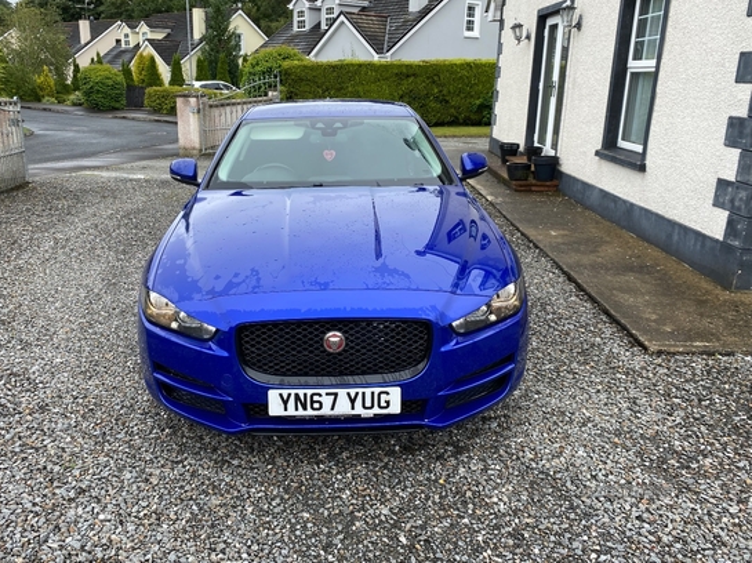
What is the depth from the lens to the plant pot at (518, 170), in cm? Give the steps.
Edge pixels: (506, 171), (530, 171)
Physical span parallel to the image plane ≈ 34.8 cm
Span in pixels = 530 - 506 = 24 px
Focal length ≈ 610 px
Distance = focal length · physical span / span in pixels = 610 · 34.8 / 24 = 884.5 cm
